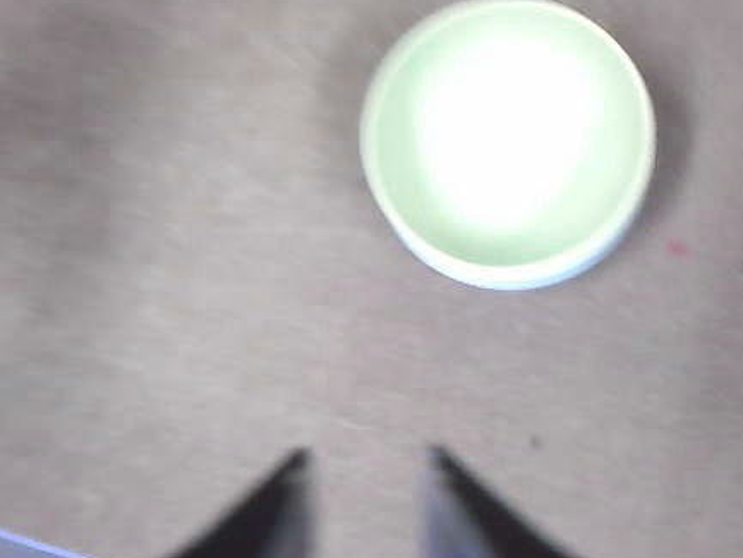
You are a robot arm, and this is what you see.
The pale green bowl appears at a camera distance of 45.4 centimetres.
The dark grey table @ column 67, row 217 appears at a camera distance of 50.4 centimetres.
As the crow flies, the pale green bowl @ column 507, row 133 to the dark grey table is 28.5 centimetres.
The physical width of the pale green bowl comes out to 13.7 centimetres.
